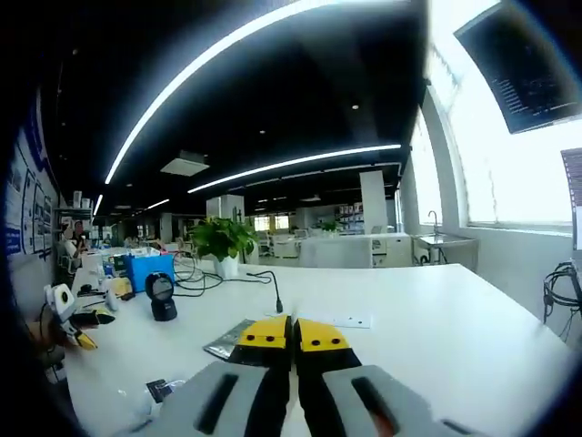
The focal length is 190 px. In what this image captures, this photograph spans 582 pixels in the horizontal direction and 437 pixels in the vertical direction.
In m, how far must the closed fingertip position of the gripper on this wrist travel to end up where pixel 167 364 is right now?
0.342

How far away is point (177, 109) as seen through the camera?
2.022m

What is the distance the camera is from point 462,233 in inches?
53.85

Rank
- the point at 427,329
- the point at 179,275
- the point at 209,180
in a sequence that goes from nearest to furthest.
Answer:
the point at 427,329 → the point at 179,275 → the point at 209,180

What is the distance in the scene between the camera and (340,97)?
7.481 ft

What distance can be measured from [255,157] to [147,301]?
3943mm

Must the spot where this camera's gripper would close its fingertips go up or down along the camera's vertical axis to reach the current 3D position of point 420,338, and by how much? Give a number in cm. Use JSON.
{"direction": "down", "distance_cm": 17.5}

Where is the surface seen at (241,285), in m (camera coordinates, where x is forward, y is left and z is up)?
(0.791, 0.267, -0.266)

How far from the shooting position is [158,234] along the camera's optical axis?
15.952 feet

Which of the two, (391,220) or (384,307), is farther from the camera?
(391,220)

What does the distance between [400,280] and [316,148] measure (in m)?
3.660

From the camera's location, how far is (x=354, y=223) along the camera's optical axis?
5038 mm

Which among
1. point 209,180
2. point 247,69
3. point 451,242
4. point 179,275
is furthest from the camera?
point 209,180

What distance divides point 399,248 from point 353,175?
2982 mm

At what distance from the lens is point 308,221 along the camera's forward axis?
5.135 m

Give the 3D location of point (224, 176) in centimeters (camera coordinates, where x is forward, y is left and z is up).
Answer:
(469.4, 205.7, 128.5)

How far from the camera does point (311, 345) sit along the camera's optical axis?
0.076 m

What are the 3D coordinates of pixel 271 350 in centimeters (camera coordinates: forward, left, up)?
(7.0, 1.3, -5.4)

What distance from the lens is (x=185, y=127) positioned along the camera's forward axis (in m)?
2.521

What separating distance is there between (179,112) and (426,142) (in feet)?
12.424

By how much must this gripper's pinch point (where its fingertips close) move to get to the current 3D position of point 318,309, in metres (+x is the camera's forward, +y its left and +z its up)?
(0.394, -0.037, -0.188)

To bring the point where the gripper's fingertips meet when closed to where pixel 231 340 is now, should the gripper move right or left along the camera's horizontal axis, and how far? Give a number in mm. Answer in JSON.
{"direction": "left", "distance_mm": 161}

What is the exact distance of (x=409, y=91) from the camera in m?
1.925

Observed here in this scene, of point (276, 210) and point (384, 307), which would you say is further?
point (276, 210)

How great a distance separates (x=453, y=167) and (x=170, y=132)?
4.098m

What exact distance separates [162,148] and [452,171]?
4.691 meters
